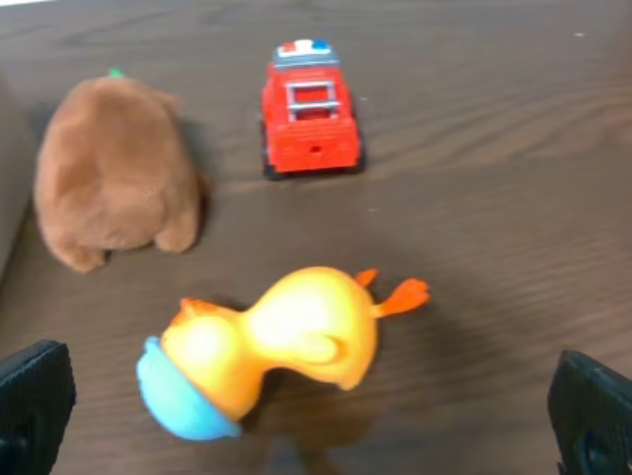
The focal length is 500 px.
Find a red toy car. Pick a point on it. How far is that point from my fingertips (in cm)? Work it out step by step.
Where the fingertips would meet: pixel (302, 388), depth ~ 9.5 cm
Red toy car: pixel (310, 128), depth ~ 28.6 cm
Ahead = object depth - fingertip depth = 28.6 - 9.5 = 19.1 cm
Right of the fingertips ~ 0.4 cm
Down from the fingertips ~ -7.8 cm
Total distance = sqrt(ahead**2 + right**2 + down**2) = sqrt(19.1**2 + 0.4**2 + (-7.8)**2) = 20.6 cm
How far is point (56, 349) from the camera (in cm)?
9.2
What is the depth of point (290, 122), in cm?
28.7
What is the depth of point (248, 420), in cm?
22.3
